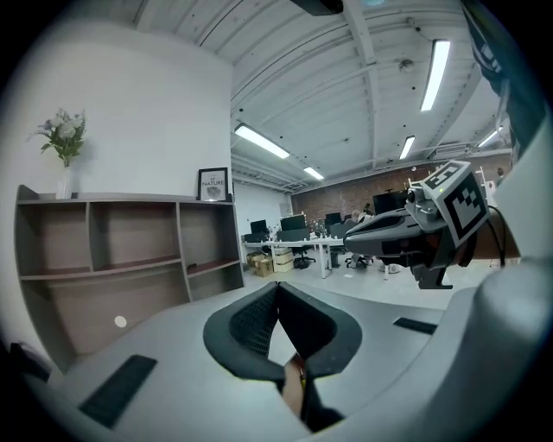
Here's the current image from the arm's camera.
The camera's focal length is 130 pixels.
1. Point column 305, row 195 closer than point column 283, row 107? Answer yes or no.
No
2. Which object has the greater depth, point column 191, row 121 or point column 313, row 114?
Point column 313, row 114
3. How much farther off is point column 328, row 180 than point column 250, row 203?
Approx. 0.78 metres
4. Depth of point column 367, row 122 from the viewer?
Approx. 1.97 metres
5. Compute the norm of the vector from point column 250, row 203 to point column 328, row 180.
Approx. 3.44 metres
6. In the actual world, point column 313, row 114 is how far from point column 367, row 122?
Approx. 1.23 metres
